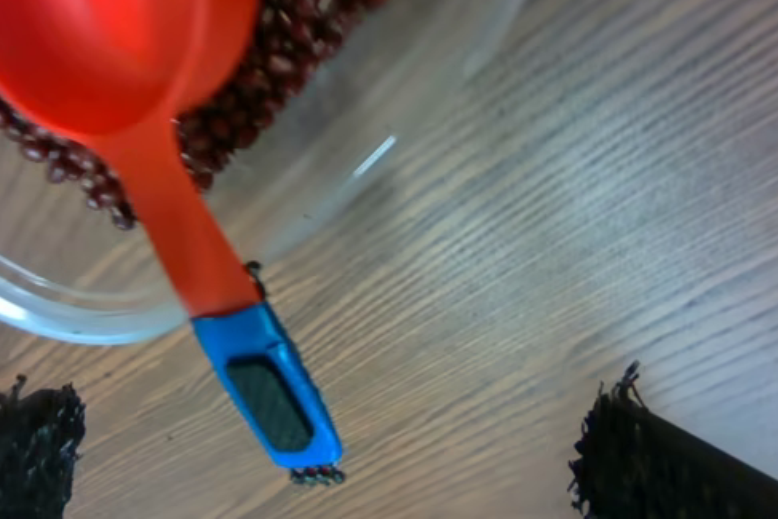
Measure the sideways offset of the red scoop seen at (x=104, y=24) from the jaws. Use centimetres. Left by 4.9 centimetres.
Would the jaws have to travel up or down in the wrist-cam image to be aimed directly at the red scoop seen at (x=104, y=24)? Up.
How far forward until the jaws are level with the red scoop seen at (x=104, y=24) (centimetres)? 4.4 centimetres.
